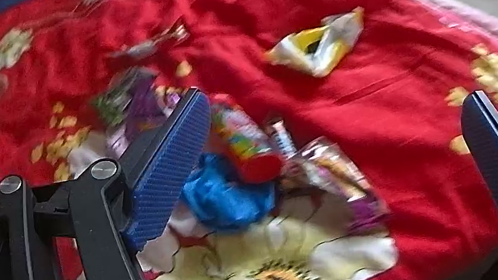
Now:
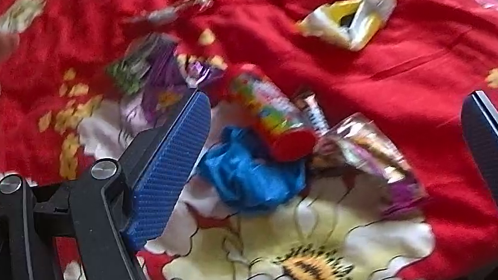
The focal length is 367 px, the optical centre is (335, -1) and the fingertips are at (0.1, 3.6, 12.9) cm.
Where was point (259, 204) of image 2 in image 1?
[231, 223]
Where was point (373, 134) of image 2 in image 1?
[336, 156]
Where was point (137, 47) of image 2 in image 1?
[118, 81]
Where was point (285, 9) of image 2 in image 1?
[256, 39]
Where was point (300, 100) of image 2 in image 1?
[268, 126]
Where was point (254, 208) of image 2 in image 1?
[227, 227]
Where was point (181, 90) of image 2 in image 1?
[161, 120]
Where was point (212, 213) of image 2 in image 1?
[192, 232]
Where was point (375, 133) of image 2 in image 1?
[338, 155]
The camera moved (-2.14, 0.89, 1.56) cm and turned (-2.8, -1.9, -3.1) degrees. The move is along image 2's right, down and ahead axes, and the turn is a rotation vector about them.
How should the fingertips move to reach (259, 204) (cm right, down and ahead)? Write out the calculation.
Same point in image 1: (231, 223)
Lens distortion: too large to triangulate
Depth ≈ 18.0 cm
Right of the camera ≈ -4.3 cm
Down from the camera ≈ 11.6 cm
From the fingertips = (right, down, depth) - fingertips = (-4.3, 11.6, 18.0) - (0.1, 3.6, 12.9) = (-4.4, 8.0, 5.1) cm
Between the fingers? no
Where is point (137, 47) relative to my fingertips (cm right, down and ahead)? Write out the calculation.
Same point in image 1: (118, 81)
Lens distortion: too large to triangulate
Depth ≈ 31.1 cm
Right of the camera ≈ -19.0 cm
Down from the camera ≈ 4.6 cm
From the fingertips = (right, down, depth) - fingertips = (-19.0, 4.6, 31.1) - (0.1, 3.6, 12.9) = (-19.1, 1.0, 18.2) cm
Between the fingers? no
